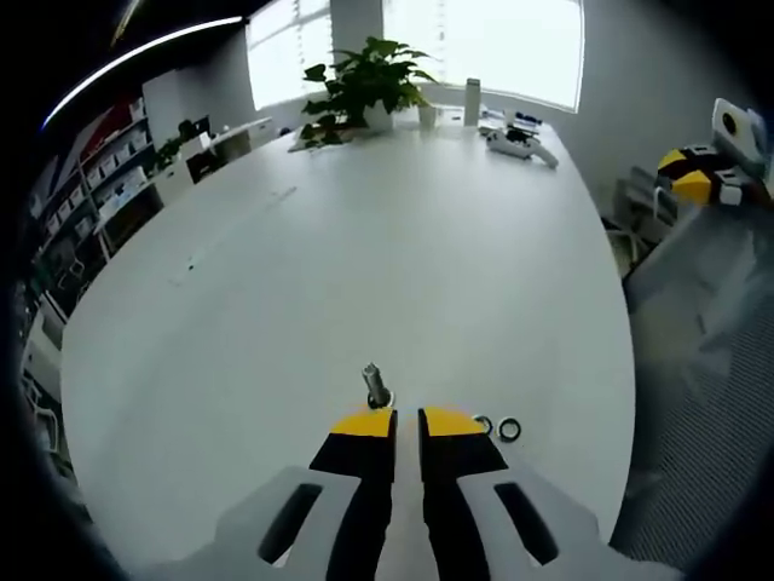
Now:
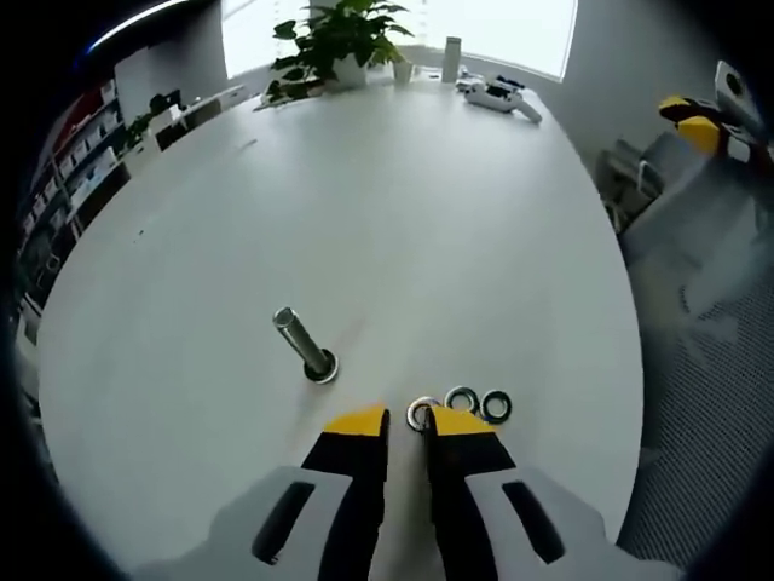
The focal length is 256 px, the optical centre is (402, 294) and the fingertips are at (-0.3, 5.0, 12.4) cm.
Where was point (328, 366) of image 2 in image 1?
[387, 399]
